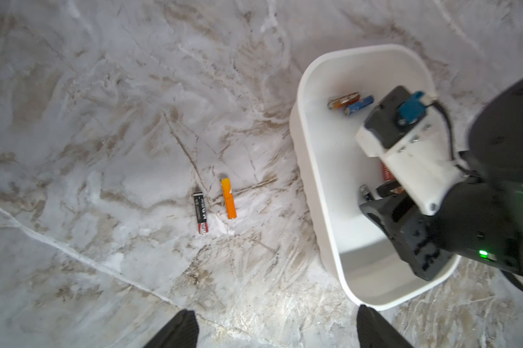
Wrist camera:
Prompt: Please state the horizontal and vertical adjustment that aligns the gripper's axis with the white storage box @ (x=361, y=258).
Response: Right by 11.1cm and down by 10.8cm.

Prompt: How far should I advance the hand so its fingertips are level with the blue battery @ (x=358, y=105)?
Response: 23.5cm.

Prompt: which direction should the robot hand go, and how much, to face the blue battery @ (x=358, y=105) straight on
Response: Right by 10.5cm and up by 6.2cm.

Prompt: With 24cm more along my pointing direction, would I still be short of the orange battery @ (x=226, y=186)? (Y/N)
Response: N.

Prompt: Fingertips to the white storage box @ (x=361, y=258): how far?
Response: 22.1cm.

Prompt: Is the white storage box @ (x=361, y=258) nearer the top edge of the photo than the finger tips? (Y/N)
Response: Y.

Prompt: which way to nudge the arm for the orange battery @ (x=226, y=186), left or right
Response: Left.

